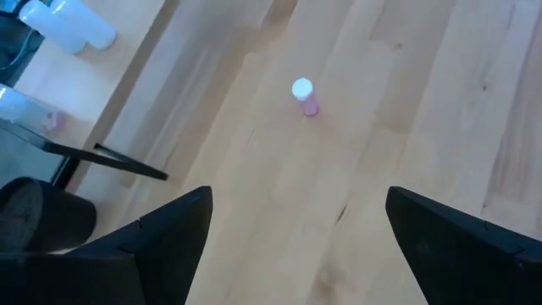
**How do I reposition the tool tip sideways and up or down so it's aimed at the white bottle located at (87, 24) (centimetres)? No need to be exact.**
left: 23 / up: 9

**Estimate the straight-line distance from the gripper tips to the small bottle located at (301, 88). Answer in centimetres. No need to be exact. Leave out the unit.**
25

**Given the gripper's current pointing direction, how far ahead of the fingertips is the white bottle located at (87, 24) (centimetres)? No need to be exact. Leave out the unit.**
26

